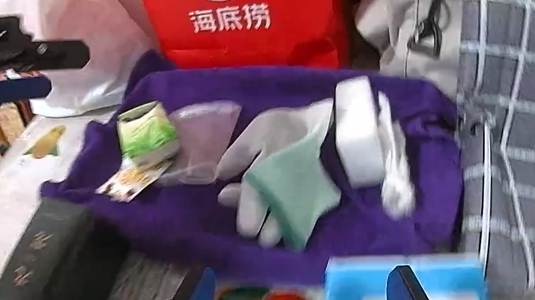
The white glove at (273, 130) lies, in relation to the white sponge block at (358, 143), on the left side of it in the image.
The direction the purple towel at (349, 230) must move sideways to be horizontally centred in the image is left.
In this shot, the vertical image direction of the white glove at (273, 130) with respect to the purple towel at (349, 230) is up.
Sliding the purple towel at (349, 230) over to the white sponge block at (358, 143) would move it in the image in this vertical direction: up.
